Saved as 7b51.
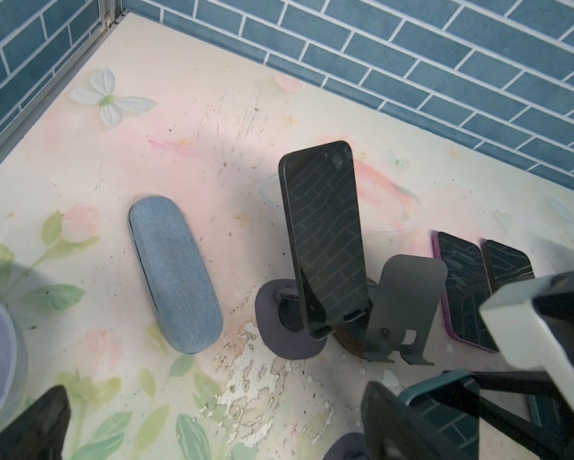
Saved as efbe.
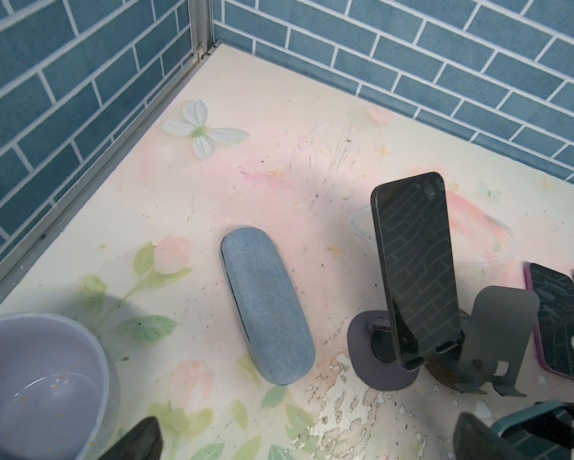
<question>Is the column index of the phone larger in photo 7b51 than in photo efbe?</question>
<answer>No.</answer>
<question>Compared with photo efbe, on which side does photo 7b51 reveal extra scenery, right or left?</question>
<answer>Right.</answer>
